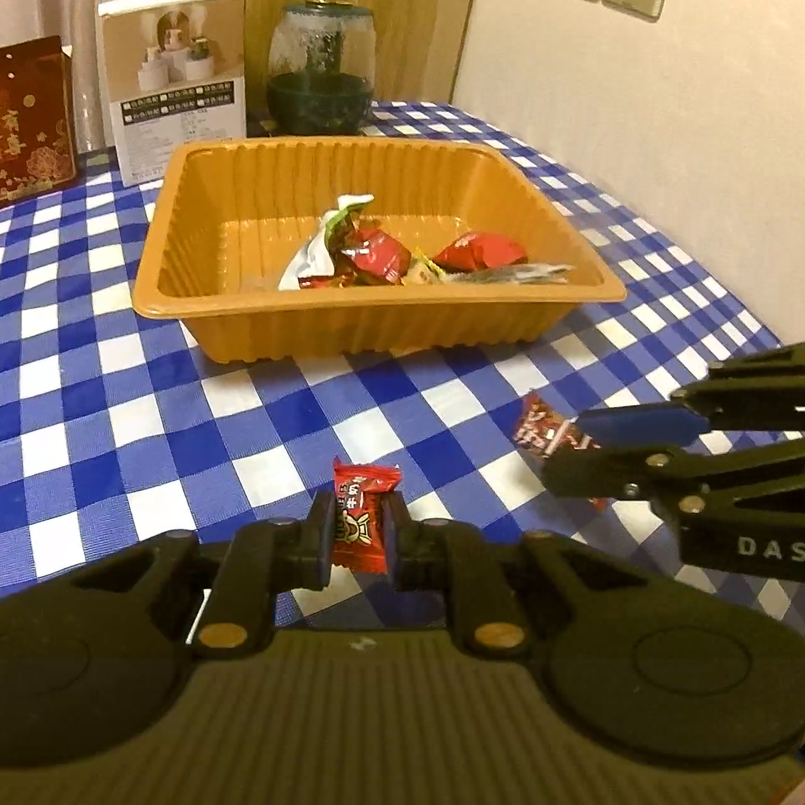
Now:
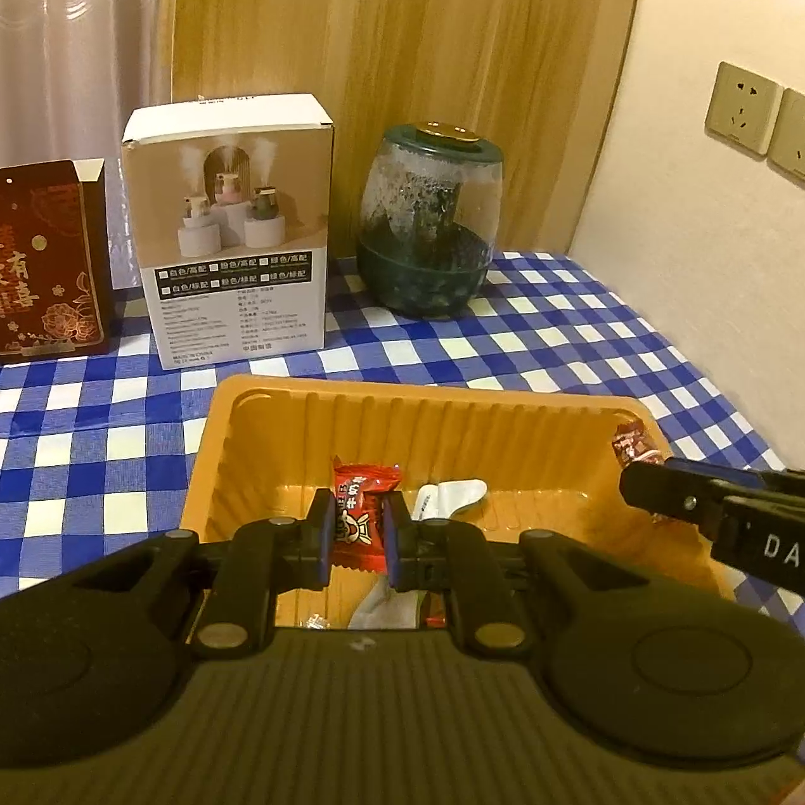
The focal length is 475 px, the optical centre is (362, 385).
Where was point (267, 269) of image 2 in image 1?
[202, 95]
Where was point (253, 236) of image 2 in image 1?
[191, 72]
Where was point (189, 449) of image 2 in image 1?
[151, 218]
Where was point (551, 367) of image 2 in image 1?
hidden
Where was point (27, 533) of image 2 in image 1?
[27, 287]
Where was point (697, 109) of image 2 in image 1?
out of view
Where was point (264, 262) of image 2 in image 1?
[199, 90]
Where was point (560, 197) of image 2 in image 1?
[436, 55]
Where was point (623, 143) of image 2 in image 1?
[486, 8]
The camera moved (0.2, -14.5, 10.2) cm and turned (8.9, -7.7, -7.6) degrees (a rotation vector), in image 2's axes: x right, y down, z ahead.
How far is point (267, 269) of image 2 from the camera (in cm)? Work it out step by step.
Same point in image 1: (202, 95)
Lens distortion: too large to triangulate
Estimated depth: about 32.0 cm
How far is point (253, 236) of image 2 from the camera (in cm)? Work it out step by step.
Same point in image 1: (191, 72)
Lens distortion: too large to triangulate
Estimated depth: about 30.0 cm
